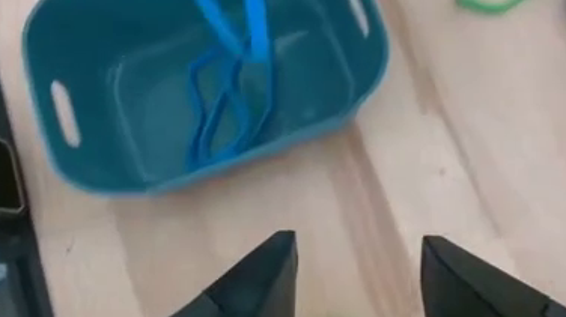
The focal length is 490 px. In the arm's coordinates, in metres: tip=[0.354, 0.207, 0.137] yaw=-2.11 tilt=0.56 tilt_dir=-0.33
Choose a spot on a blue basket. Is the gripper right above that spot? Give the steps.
Blue basket: at (285, 98)
Where the gripper would land: (373, 256)
Error right in the image: about -0.046 m
Error up in the image: about 0.085 m
Image right, in the arm's axes = (cos(yaw), sin(yaw)) = (cos(-2.11), sin(-2.11)) = (-0.513, -0.858)
Image up, in the arm's axes = (-sin(yaw), cos(yaw)) = (0.858, -0.513)
Move = error right * image right + error up * image up = -0.046 * (-0.513, -0.858) + 0.085 * (0.858, -0.513) = (0.097, -0.004) m
Target = tip + move = (0.354, 0.207) + (0.097, -0.004) = (0.451, 0.203) m
Length of the move = sqrt(0.097^2 + (-0.004)^2) = 0.097 m
Lined up (within 0.02 m)? 0.097 >= 0.02, so no
